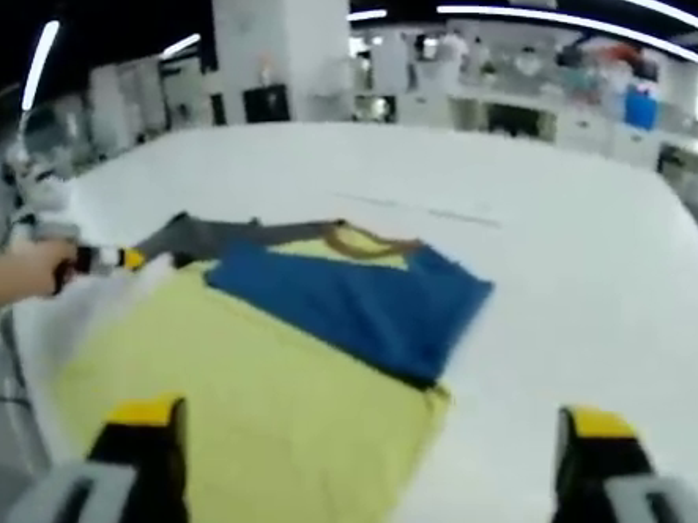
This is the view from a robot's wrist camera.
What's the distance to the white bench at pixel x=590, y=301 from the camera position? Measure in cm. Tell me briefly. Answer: Depth: 29.3 cm.
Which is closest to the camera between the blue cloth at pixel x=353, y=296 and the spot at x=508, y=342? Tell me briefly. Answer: The spot at x=508, y=342, by the look of it.
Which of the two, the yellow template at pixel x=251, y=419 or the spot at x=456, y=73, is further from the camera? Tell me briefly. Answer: I'd go with the spot at x=456, y=73.
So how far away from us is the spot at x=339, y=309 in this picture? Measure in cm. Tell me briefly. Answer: That's 32.2 cm.
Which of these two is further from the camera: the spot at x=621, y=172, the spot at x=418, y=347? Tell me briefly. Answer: The farther one is the spot at x=621, y=172.
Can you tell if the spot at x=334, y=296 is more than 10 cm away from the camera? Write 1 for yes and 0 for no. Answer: 1
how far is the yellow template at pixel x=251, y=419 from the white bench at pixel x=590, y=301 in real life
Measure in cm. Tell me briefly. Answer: About 35.5 cm.
